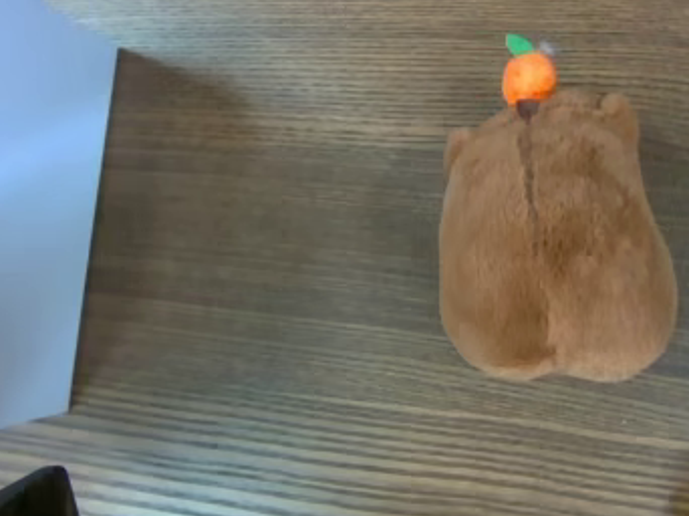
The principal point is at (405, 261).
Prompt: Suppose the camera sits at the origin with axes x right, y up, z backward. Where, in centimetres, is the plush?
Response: (4.8, -0.4, -20.5)

